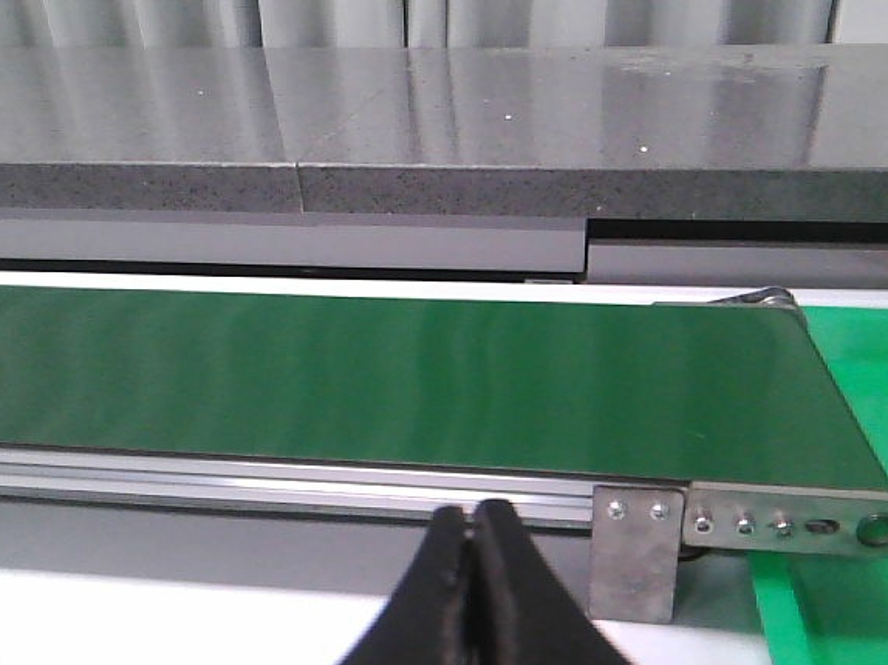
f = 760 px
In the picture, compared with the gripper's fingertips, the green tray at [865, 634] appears lower.
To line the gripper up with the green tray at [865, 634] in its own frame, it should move 15.3 cm right and 13.9 cm down.
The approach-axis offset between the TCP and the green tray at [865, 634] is 14.8 cm.
